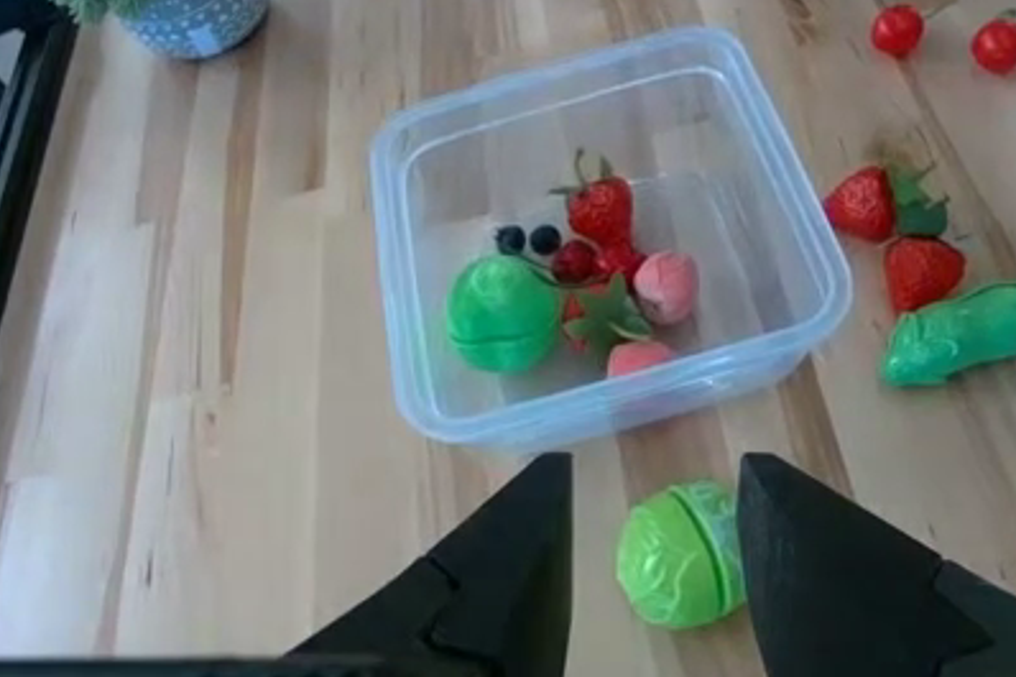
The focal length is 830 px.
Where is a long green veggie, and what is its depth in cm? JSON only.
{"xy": [994, 325], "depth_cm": 32.4}
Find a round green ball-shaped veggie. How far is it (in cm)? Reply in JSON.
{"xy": [672, 553], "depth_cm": 29.0}
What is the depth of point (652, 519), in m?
0.300
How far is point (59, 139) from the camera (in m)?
0.519
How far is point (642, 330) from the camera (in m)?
0.361
